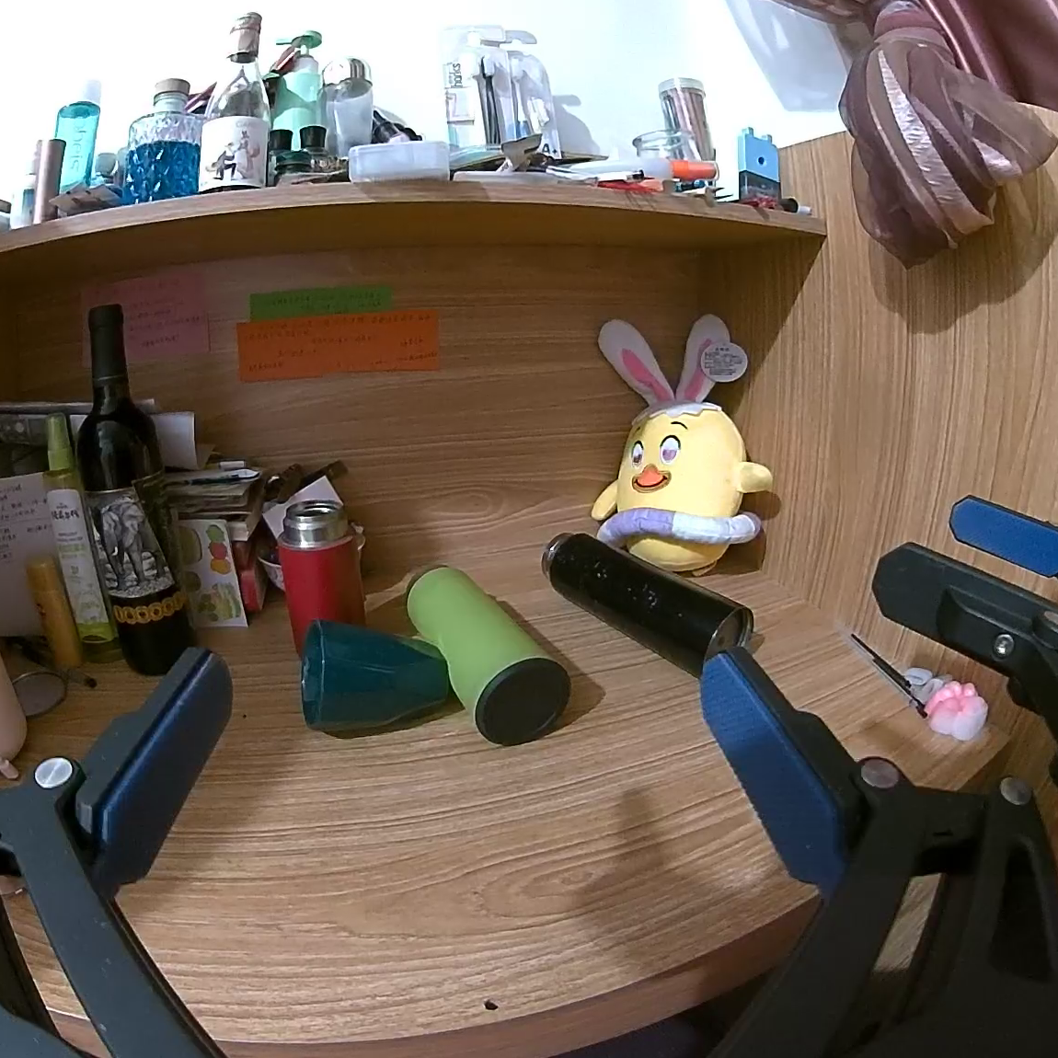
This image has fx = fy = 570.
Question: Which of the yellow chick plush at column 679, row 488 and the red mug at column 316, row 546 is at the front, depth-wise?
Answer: The red mug is closest.

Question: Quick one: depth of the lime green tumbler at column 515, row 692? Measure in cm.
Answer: Looks like 33 cm.

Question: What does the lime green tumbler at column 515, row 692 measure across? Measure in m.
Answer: I'd say 0.06 m.

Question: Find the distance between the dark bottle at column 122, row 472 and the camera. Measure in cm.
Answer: The camera is 36 cm from the dark bottle at column 122, row 472.

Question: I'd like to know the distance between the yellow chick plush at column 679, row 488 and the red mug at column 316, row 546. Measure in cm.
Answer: They're about 34 cm apart.

